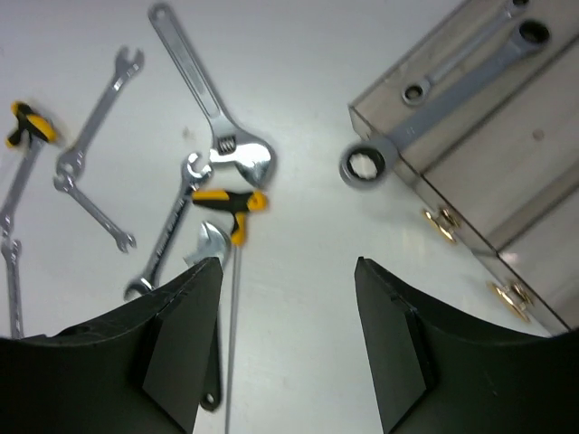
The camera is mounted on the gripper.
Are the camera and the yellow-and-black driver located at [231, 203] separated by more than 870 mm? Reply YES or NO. NO
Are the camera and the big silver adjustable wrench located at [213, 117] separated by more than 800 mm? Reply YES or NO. NO
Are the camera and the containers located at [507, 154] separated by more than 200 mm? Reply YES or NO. YES
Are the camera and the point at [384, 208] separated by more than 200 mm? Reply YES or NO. YES
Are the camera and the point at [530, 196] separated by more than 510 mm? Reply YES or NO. NO
